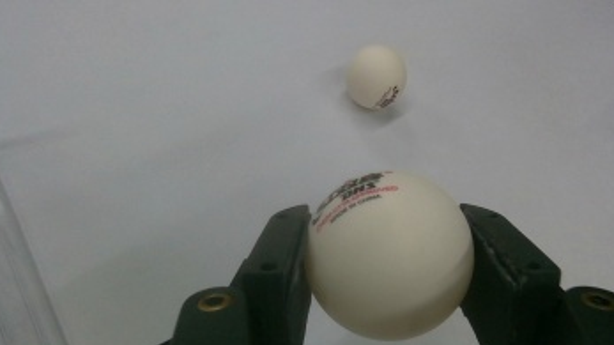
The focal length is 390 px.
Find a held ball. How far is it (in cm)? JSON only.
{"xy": [376, 75], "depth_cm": 23.5}
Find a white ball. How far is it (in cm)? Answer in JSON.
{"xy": [391, 257], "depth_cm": 6.8}
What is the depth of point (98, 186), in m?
0.194
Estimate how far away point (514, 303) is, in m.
0.064
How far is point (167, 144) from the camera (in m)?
0.216
